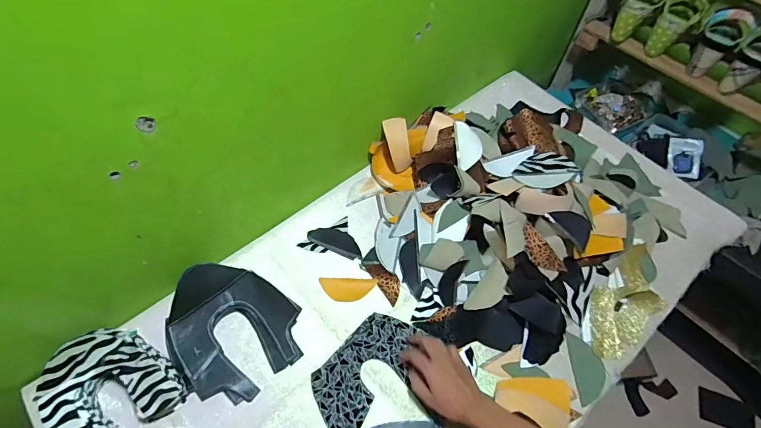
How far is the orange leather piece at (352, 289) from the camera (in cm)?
72.1
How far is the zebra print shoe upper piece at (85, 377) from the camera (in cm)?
57.9
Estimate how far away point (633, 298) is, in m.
0.684
